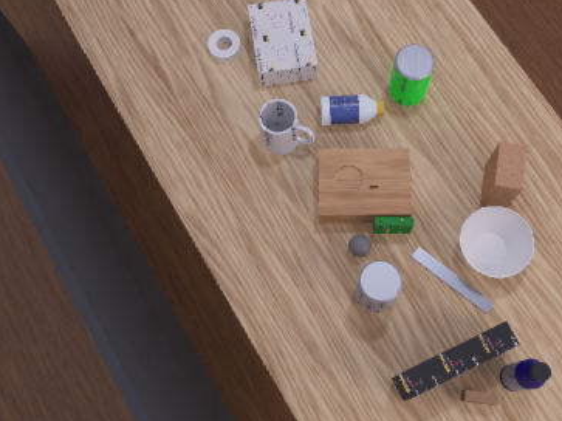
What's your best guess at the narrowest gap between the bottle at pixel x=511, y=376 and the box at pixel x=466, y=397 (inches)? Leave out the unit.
0.9
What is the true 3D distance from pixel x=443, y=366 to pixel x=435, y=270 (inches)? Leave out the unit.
8.1
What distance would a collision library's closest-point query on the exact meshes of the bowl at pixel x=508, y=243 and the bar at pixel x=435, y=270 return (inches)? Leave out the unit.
1.4
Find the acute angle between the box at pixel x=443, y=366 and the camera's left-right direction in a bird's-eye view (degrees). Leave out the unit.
25
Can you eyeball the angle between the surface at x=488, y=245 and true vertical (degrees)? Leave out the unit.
90
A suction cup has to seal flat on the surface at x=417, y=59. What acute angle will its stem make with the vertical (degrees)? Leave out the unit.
0
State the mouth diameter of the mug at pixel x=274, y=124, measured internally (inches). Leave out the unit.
2.4
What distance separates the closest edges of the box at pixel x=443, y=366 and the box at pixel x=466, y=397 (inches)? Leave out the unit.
1.1
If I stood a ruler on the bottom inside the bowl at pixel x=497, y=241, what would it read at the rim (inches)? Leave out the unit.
2.1
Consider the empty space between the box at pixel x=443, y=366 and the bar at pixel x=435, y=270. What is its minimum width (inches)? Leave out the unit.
1.1
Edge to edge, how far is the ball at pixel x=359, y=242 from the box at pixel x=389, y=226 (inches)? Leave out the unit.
0.7
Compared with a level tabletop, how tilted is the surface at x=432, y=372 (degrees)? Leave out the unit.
0
